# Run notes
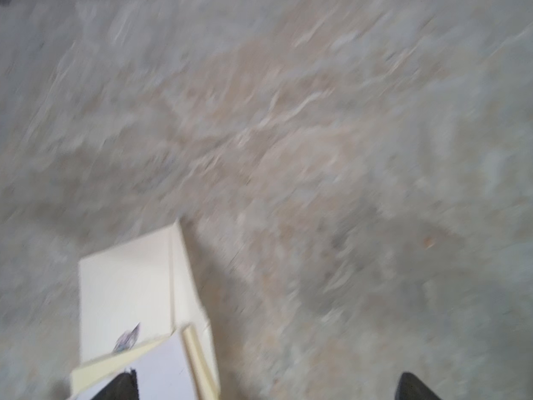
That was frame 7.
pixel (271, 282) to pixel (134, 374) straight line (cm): 14.1
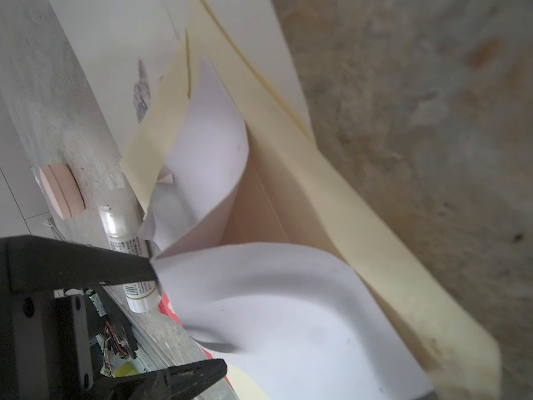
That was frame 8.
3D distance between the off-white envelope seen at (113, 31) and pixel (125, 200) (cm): 10.2
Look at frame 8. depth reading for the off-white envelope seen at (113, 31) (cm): 14.9
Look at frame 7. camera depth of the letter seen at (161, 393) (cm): 22.6
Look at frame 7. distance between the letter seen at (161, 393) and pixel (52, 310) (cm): 15.6
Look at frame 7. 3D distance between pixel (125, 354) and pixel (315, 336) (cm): 17.3
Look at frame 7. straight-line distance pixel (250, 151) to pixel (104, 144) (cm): 19.5
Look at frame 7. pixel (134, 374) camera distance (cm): 23.8
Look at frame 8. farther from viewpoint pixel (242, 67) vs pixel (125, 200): pixel (125, 200)
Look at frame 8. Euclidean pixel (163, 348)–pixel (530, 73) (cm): 34.5
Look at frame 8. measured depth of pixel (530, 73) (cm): 5.4
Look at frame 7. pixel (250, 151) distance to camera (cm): 32.0
